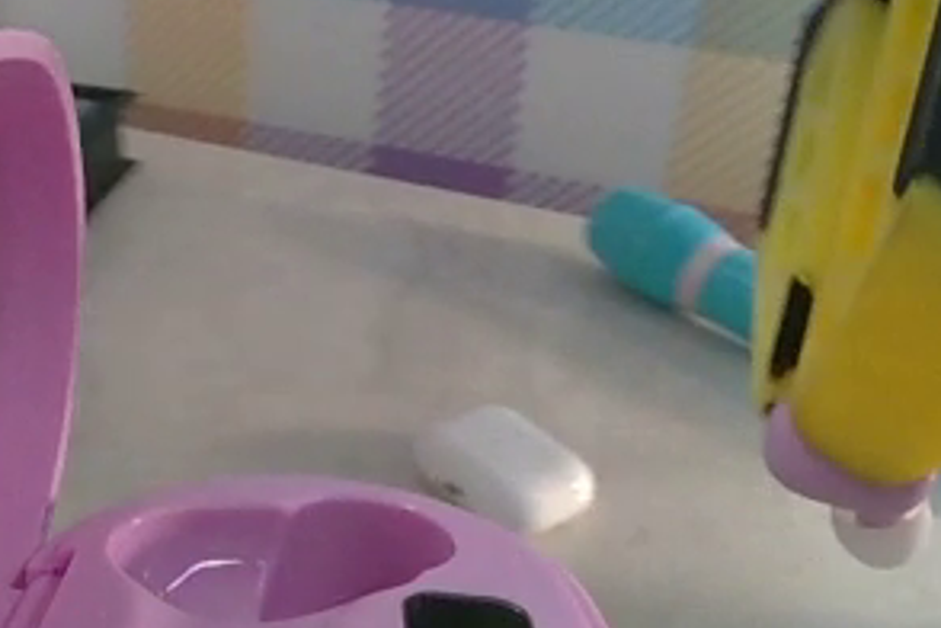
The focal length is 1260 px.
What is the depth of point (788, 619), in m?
0.399
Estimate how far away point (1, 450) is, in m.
0.096
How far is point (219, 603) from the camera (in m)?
0.093
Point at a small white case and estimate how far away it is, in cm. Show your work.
Location: (491, 462)
Edge pixels: (428, 429), (585, 508)
Size in the image = sqrt((585 - 428)^2 + (508 - 429)^2) = 176 px
Physical size ≈ 6.0 cm
Depth = focal length * physical size / size in the image = 1260 * 6.0 / 176 = 43.0 cm
